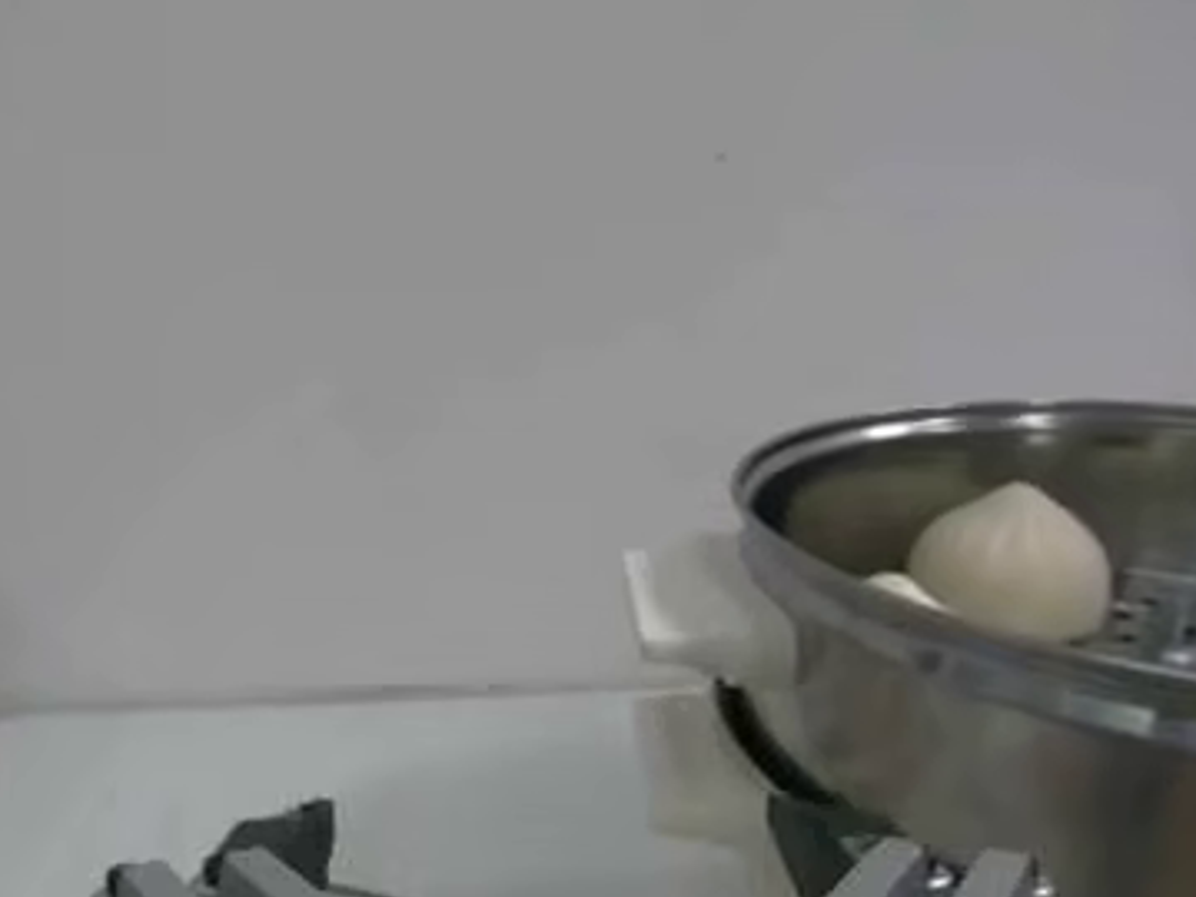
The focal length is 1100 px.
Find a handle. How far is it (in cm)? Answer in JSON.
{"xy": [712, 629], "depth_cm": 31.9}
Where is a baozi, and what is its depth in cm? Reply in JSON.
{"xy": [1008, 556], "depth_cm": 40.8}
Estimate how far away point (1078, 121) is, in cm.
59.9
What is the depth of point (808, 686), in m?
0.31
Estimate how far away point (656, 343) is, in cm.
64.3
